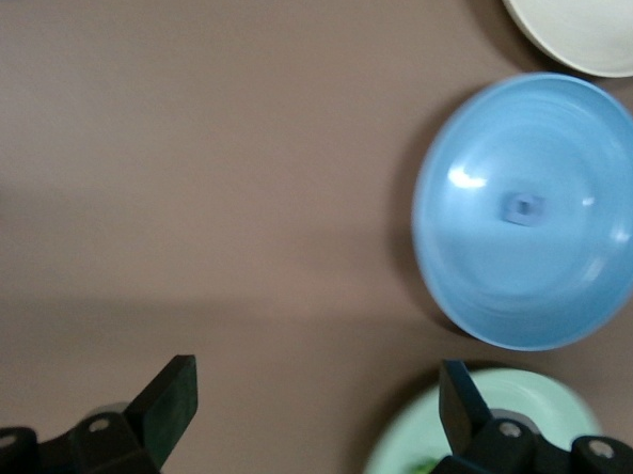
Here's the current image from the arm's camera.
If you cut the picture in two and binned the half without the blue plate at pixel column 537, row 204, which half, left or right, did you bin?
1. left
2. right

1. left

Does moving the green plate at pixel column 413, row 442 to the image centre require decreasing its x-coordinate?
1. no
2. yes

2. yes

